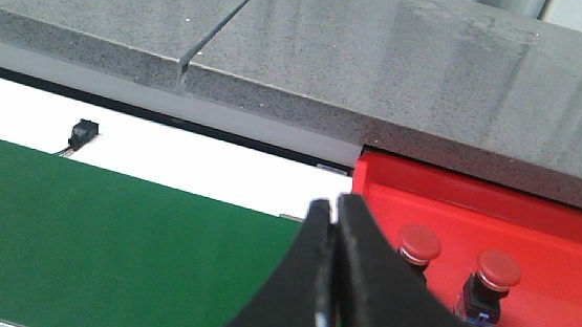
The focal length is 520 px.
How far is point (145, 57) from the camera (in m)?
0.581
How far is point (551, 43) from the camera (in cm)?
99.1
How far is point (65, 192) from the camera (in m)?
0.404
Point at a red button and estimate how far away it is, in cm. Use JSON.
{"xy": [421, 243], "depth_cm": 43.5}
